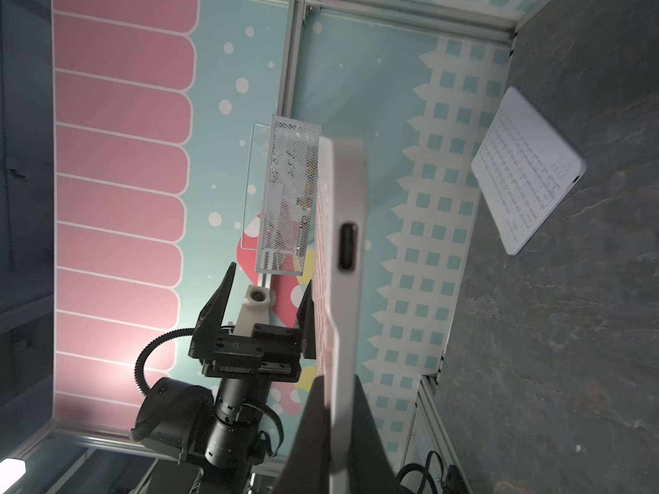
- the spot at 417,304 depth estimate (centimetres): 65.2
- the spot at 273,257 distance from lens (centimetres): 49.7
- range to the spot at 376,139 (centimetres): 58.9
